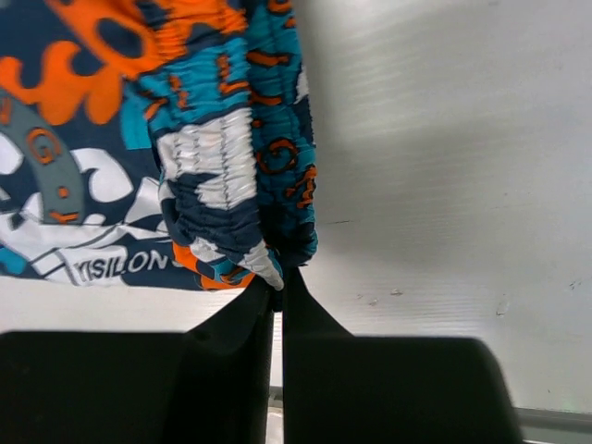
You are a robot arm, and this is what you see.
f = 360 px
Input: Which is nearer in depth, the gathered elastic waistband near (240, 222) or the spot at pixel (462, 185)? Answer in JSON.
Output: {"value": "gathered elastic waistband near (240, 222)"}
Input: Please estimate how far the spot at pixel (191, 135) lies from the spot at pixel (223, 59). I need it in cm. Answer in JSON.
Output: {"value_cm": 2.3}
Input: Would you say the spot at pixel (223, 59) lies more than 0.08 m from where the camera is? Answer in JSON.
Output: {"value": true}
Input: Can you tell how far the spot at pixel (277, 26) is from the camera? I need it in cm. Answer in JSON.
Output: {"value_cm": 11.1}
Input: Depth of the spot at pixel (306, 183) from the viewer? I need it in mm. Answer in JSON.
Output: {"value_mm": 126}
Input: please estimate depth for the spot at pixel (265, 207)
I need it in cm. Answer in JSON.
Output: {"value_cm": 12.6}
